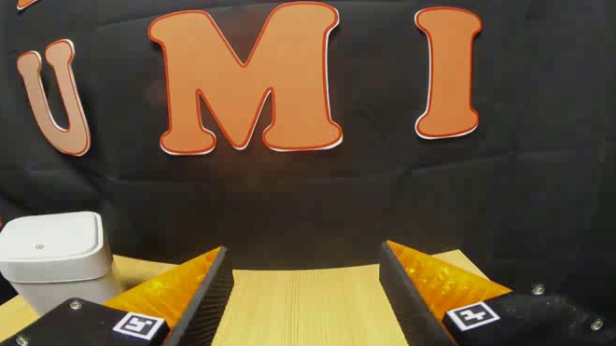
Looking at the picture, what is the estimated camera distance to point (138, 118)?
1.806 ft

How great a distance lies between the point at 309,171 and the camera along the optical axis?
0.615 m

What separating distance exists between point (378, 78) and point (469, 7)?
296 mm

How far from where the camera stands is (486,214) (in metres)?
0.668

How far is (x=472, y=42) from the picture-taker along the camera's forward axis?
1.723ft

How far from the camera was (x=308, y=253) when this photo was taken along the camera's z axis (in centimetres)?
69.6

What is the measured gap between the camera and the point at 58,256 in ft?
1.009

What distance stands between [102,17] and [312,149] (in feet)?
1.836

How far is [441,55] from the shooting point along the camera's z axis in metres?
0.533

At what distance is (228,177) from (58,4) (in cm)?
60.7

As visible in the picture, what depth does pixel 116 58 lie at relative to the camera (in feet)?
1.610

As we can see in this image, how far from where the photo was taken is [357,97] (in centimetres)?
56.3

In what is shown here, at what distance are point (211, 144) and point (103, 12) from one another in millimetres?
412

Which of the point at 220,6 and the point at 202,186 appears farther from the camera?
the point at 202,186

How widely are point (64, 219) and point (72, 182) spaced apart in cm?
17.1

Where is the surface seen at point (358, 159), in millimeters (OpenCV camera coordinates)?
(104, -30, 609)

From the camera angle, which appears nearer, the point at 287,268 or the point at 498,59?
the point at 498,59

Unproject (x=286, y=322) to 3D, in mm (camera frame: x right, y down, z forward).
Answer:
(-39, 349, 546)

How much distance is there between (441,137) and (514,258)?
517 millimetres

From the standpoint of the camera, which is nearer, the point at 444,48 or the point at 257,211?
the point at 444,48

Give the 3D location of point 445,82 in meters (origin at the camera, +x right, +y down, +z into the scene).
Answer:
(0.290, -0.200, 0.553)
